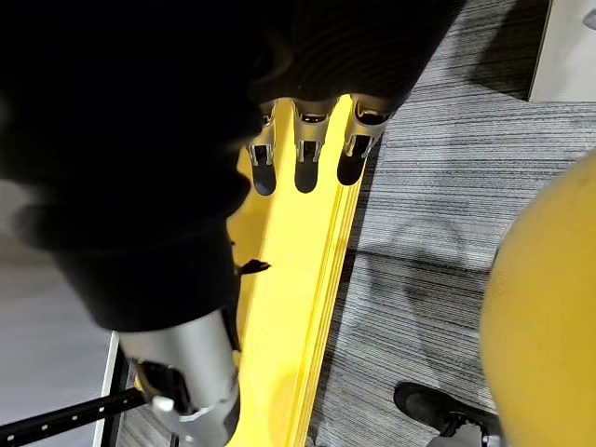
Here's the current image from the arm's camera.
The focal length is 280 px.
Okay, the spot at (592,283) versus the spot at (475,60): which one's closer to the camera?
The spot at (592,283).
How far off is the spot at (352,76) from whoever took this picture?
Approx. 6.9 centimetres.
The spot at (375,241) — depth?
Approx. 54.5 centimetres.
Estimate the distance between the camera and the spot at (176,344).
Approx. 6.5 centimetres.
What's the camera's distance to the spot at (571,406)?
Approx. 10.2 centimetres.
